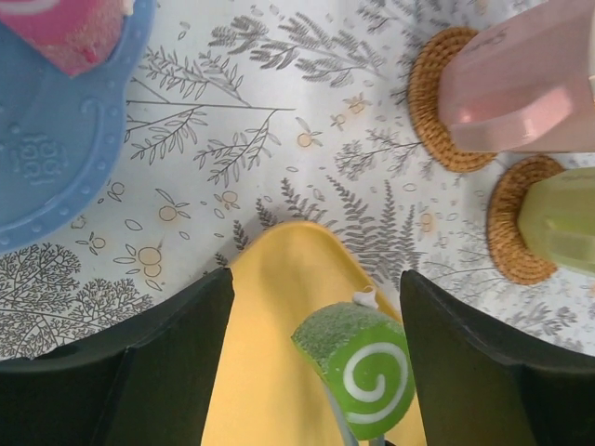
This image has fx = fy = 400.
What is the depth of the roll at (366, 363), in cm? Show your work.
Physical size ≈ 6.2 cm
Opposite edges: (329, 306), (401, 418)
Size in pixels = √((401 − 329)² + (418 − 306)²) = 133 px
Distance = focal length × physical size ÷ size in pixels = 400 × 6.2 ÷ 133 = 18.6 cm
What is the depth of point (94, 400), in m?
0.061
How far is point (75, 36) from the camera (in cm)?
14.9
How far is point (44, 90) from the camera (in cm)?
17.6
